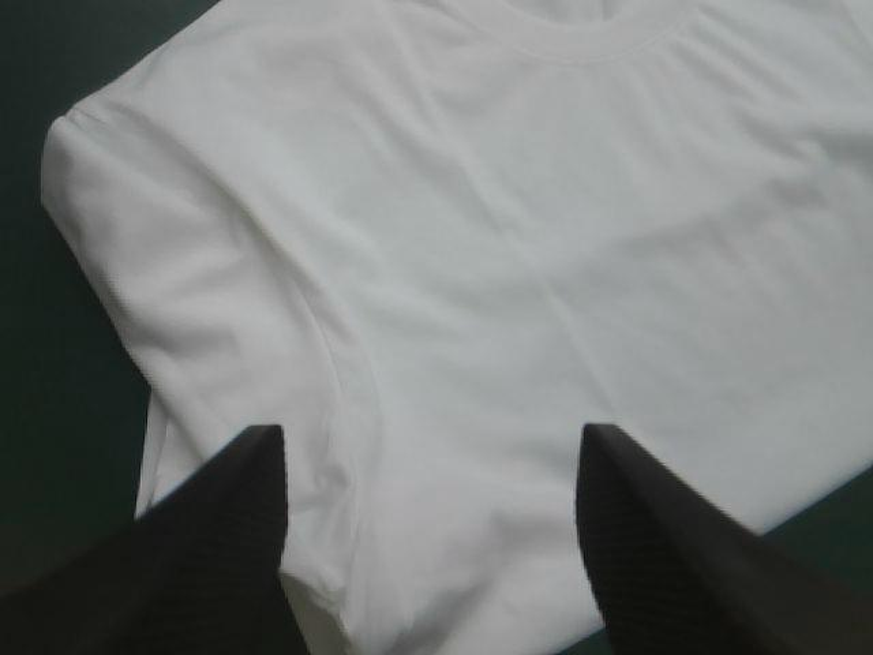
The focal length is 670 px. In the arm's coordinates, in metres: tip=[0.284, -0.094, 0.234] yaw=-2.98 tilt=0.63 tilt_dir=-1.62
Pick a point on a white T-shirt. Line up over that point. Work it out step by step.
White T-shirt: pixel (428, 235)
Spot straight below the gripper: (379, 471)
Gap right in the picture ≈ 0.023 m
Gap up in the picture ≈ 0.101 m
Picture right, in the arm's axes = (cos(yaw), sin(yaw)) = (cos(-2.98), sin(-2.98)) = (-0.987, -0.161)
Picture up, in the arm's axes = (-sin(yaw), cos(yaw)) = (0.161, -0.987)
Move = gap right × picture right + gap up × picture up = 0.023 × (-0.987, -0.161) + 0.101 × (0.161, -0.987) = (-0.006, -0.103) m
Goal = tip + move = (0.284, -0.094) + (-0.006, -0.103) = (0.278, -0.197) m
Length of the move = √((-0.006)² + (-0.103)²) = 0.103 m
Lined up before the move (within 0.02 m)? 0.103 ≥ 0.02, so no
